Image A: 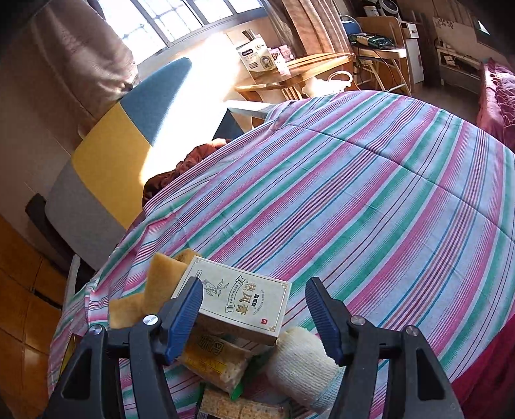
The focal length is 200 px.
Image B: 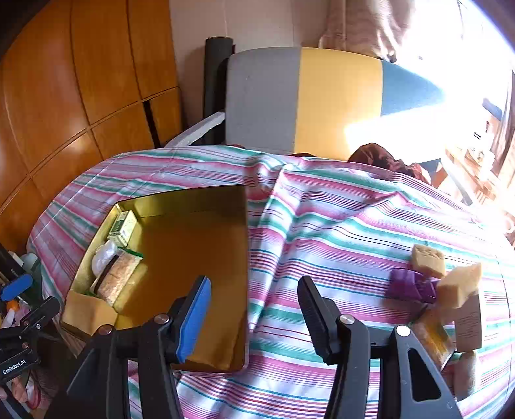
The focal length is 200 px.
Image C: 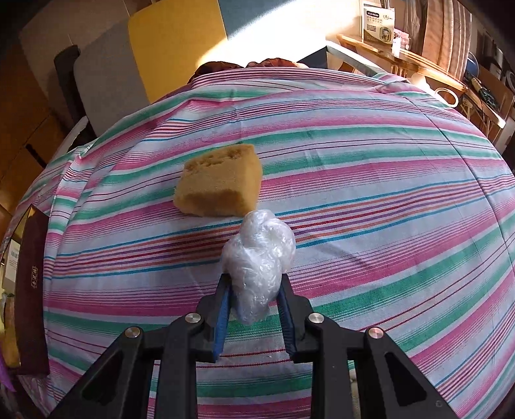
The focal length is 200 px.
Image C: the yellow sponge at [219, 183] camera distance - 0.141 meters
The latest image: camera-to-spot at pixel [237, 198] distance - 0.142 meters
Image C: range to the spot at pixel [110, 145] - 0.275 meters
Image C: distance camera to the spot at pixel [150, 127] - 0.261 meters
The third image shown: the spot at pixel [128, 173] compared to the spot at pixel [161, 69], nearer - the spot at pixel [128, 173]
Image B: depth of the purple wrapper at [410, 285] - 0.202 meters
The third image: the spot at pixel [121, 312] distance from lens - 0.128 meters
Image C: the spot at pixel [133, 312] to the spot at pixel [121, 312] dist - 0.015 meters
